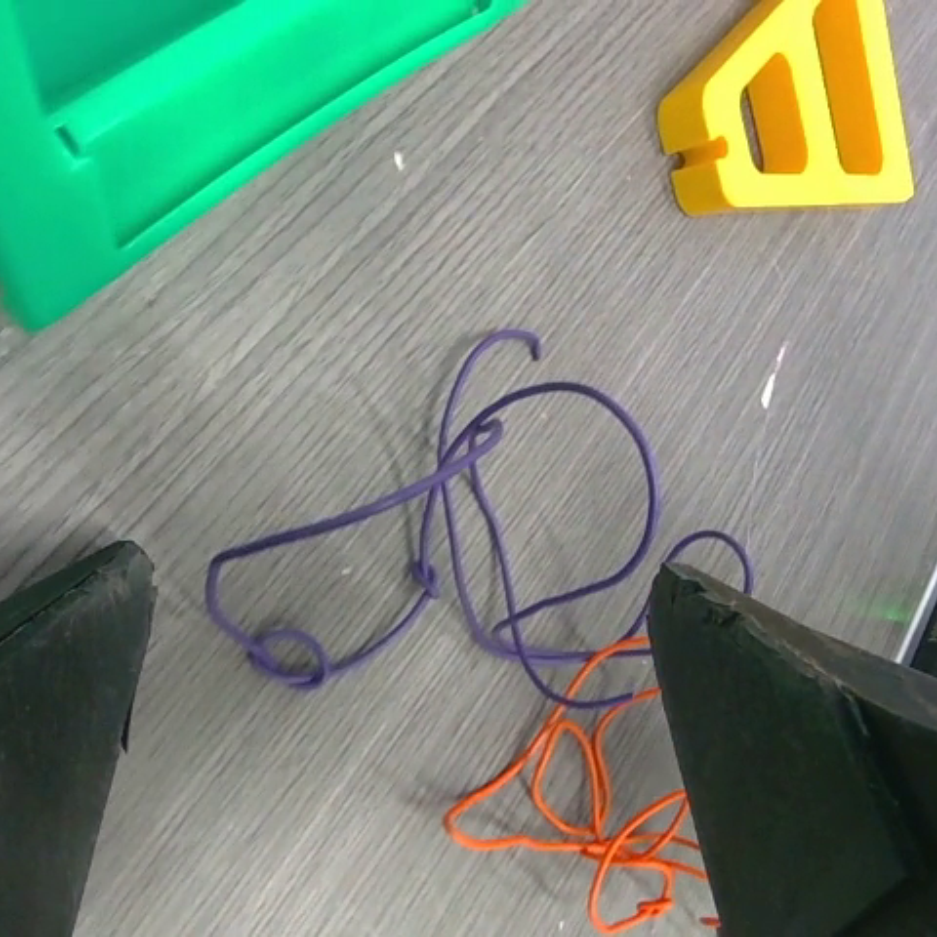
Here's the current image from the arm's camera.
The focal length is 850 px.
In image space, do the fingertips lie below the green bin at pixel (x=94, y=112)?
Yes.
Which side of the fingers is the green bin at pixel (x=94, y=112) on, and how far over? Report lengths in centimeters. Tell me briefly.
Roughly 3.7 cm left.
